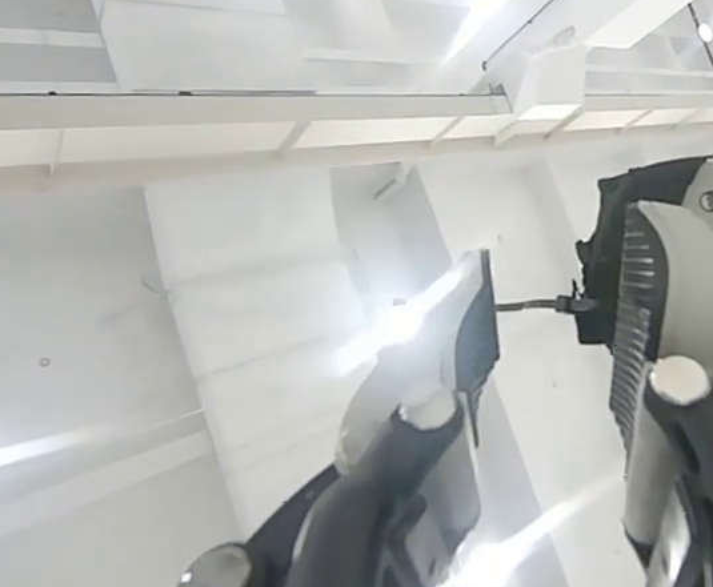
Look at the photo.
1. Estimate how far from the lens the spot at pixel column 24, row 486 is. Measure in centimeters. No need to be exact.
481 cm
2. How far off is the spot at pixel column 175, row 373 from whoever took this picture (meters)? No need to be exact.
5.09 m
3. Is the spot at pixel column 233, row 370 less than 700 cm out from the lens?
Yes
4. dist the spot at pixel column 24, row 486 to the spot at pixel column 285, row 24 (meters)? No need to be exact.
3.61 m
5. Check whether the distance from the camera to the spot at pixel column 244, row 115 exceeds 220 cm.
Yes
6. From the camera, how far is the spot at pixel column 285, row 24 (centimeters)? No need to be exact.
485 cm
